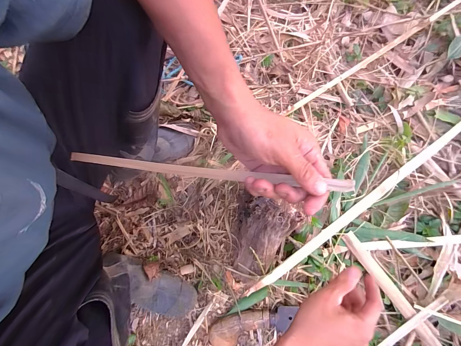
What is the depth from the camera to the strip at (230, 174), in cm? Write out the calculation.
Opposite edges: (70, 159), (353, 187)
Actual size parallel to the image plane ≈ 36.2 cm
Size in the image = √((353 - 70)² + (187 - 159)²) = 284 px
Focal length ≈ 240 px
Distance = focal length · actual size / size in the image = 240 · 36.2 / 284 = 30.6 cm
